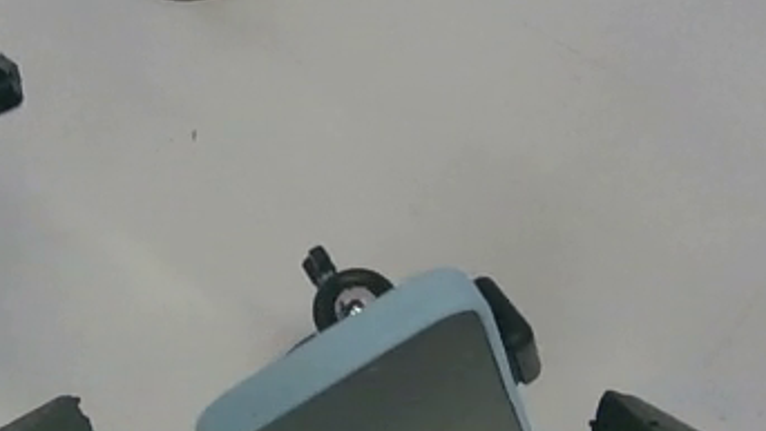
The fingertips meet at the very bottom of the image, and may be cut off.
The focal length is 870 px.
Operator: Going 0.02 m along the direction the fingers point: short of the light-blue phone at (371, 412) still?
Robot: yes
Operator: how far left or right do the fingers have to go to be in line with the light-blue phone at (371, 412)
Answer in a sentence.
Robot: The lateral shift required before the jaws line up with the light-blue phone at (371, 412) is 0.006 m right.
